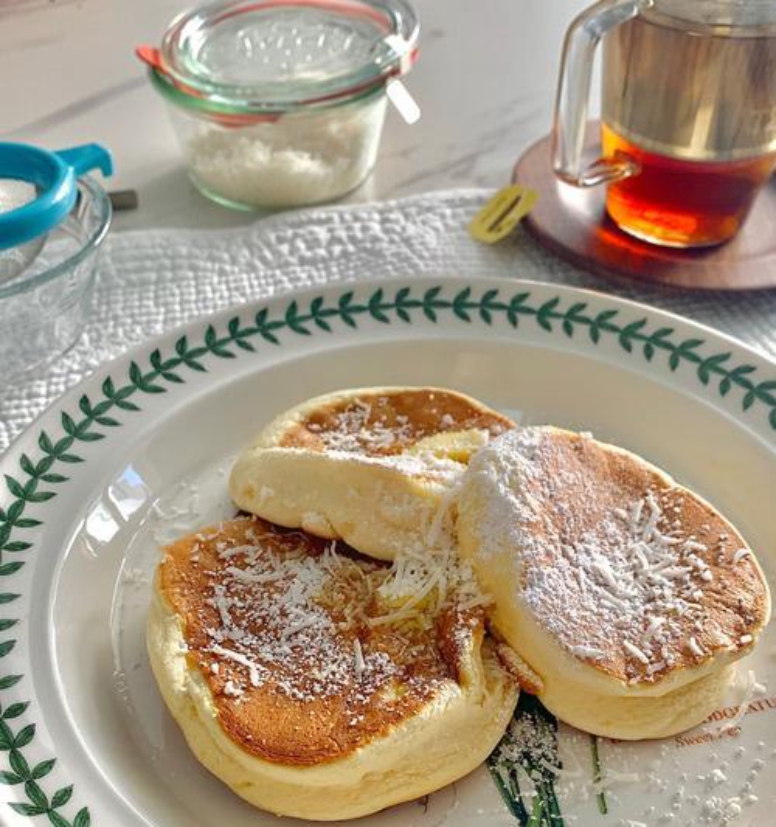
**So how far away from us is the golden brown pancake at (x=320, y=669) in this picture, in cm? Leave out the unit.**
43.2

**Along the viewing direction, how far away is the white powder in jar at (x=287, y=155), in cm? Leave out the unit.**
65.1

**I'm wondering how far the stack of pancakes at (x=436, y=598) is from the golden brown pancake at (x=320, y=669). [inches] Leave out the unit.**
1.5

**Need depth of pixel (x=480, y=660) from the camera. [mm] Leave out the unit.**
436

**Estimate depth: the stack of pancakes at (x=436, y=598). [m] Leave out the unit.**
0.446

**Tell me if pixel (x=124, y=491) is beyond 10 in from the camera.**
Yes.

